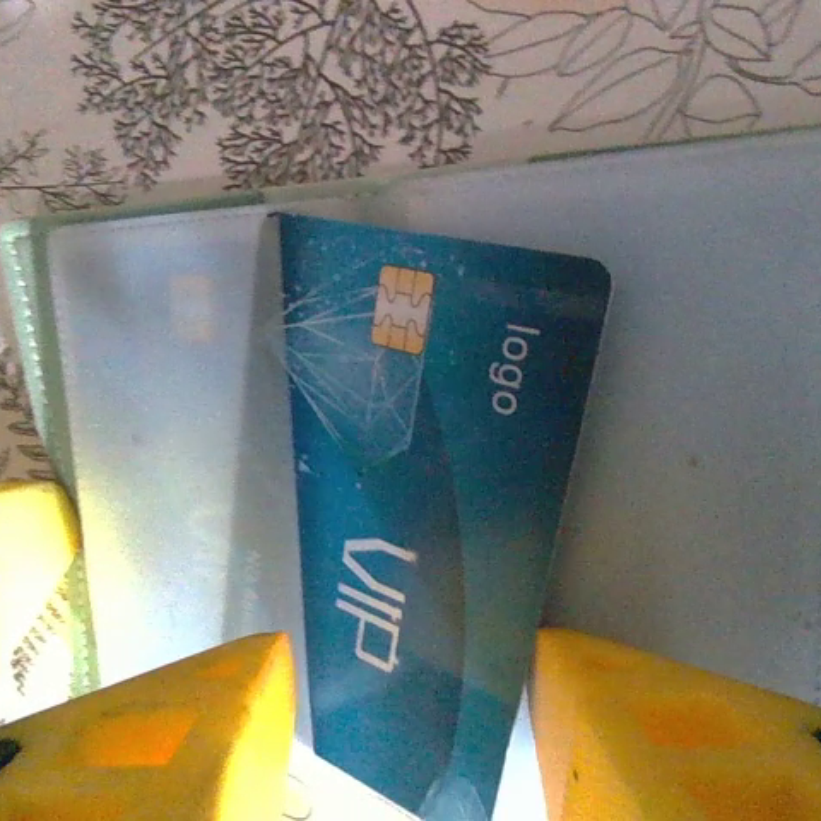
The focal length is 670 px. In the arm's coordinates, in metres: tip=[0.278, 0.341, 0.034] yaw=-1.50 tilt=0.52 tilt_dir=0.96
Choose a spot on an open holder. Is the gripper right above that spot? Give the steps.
Open holder: at (741, 428)
Spot straight below the gripper: (430, 643)
Gap right in the picture ≈ 0.041 m
Gap up in the picture ≈ 0.033 m
Picture right, in the arm's axes = (cos(yaw), sin(yaw)) = (cos(-1.50), sin(-1.50)) = (0.071, -0.997)
Picture up, in the arm's axes = (-sin(yaw), cos(yaw)) = (0.997, 0.071)
Move = gap right × picture right + gap up × picture up = 0.041 × (0.071, -0.997) + 0.033 × (0.997, 0.071) = (0.036, -0.039) m
Target = tip + move = (0.278, 0.341) + (0.036, -0.039) = (0.314, 0.302) m
Length of the move = √(0.036² + (-0.039)²) = 0.053 m
Lined up (within 0.02 m)? 0.053 ≥ 0.02, so no
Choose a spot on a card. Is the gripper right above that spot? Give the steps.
Card: at (433, 513)
Spot straight below the gripper: (430, 643)
Gap right in the picture ≈ 0.001 m
Gap up in the picture ≈ 0.020 m
Picture right, in the arm's axes = (cos(yaw), sin(yaw)) = (cos(-1.50), sin(-1.50)) = (0.071, -0.997)
Picture up, in the arm's axes = (-sin(yaw), cos(yaw)) = (0.997, 0.071)
Move = gap right × picture right + gap up × picture up = 0.001 × (0.071, -0.997) + 0.020 × (0.997, 0.071) = (0.020, 0.000) m
Target = tip + move = (0.278, 0.341) + (0.020, 0.000) = (0.298, 0.341) m
Length of the move = √(0.020² + 0.000²) = 0.02000 m
Lined up (within 0.02 m)? 0.02000 ≥ 0.02, so no
